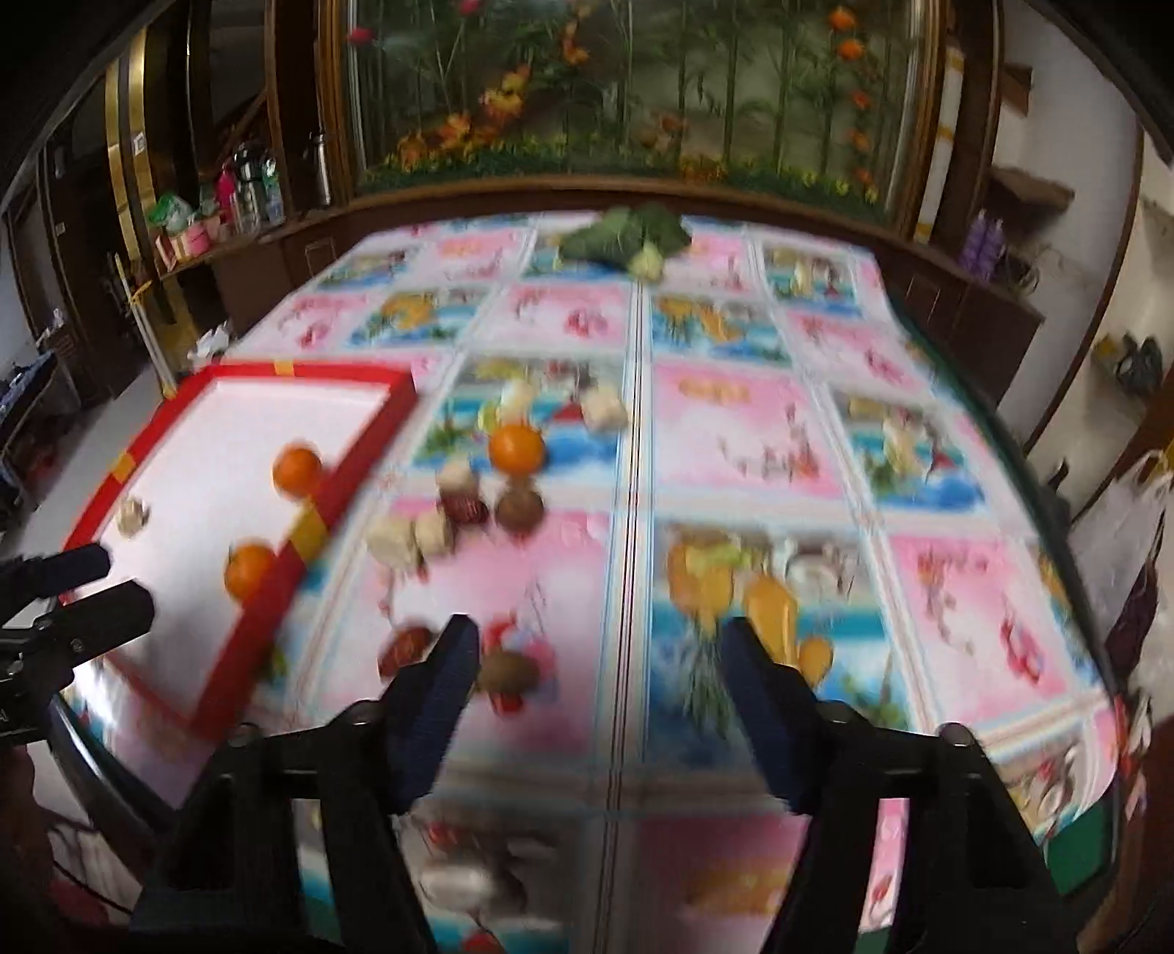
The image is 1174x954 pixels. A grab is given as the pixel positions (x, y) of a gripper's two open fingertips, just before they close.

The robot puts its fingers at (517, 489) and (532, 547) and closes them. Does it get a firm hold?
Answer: Yes

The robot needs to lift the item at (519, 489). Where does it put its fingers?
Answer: [[483, 549], [554, 489]]

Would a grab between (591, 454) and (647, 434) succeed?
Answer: No

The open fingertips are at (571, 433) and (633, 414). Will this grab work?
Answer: Yes

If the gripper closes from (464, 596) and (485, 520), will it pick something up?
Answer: No

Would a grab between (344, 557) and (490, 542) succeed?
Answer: Yes

